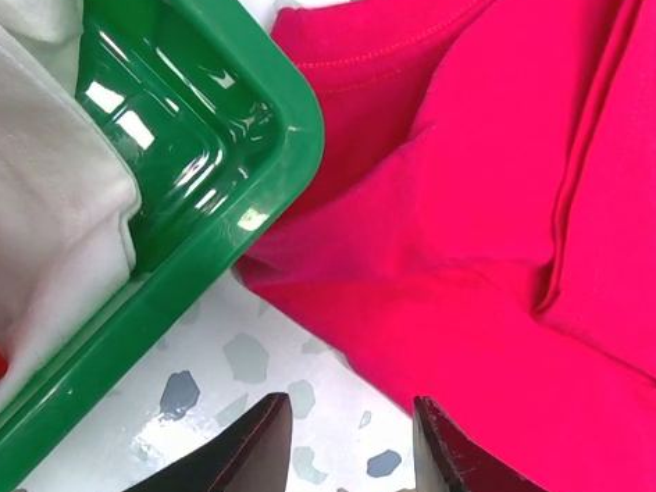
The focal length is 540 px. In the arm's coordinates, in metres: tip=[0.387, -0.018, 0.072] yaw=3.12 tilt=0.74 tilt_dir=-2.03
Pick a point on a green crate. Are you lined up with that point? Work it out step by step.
Green crate: pixel (193, 93)
Spot straight below the gripper: (295, 352)
Offset right in the image ≈ -0.034 m
Offset up in the image ≈ 0.085 m
Image right, in the arm's axes = (cos(yaw), sin(yaw)) = (cos(3.12), sin(3.12)) = (-1.000, 0.022)
Image up, in the arm's axes = (-sin(yaw), cos(yaw)) = (-0.022, -1.000)
Move = offset right * image right + offset up * image up = -0.034 * (-1.000, 0.022) + 0.085 * (-0.022, -1.000) = (0.032, -0.086) m
Goal = tip + move = (0.387, -0.018) + (0.032, -0.086) = (0.419, -0.104) m
Length of the move = sqrt(0.032^2 + (-0.086)^2) = 0.092 m
Lined up (within 0.02 m)? 0.092 >= 0.02, so no
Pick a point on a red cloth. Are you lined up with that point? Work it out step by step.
Red cloth: pixel (552, 232)
Spot straight below the gripper: (295, 352)
Offset right in the image ≈ 0.113 m
Offset up in the image ≈ 0.044 m
Image right, in the arm's axes = (cos(yaw), sin(yaw)) = (cos(3.12), sin(3.12)) = (-1.000, 0.022)
Image up, in the arm's axes = (-sin(yaw), cos(yaw)) = (-0.022, -1.000)
Move = offset right * image right + offset up * image up = 0.113 * (-1.000, 0.022) + 0.044 * (-0.022, -1.000) = (-0.114, -0.042) m
Goal = tip + move = (0.387, -0.018) + (-0.114, -0.042) = (0.273, -0.060) m
Length of the move = sqrt((-0.114)^2 + (-0.042)^2) = 0.121 m
Lined up (within 0.02 m)? 0.121 >= 0.02, so no
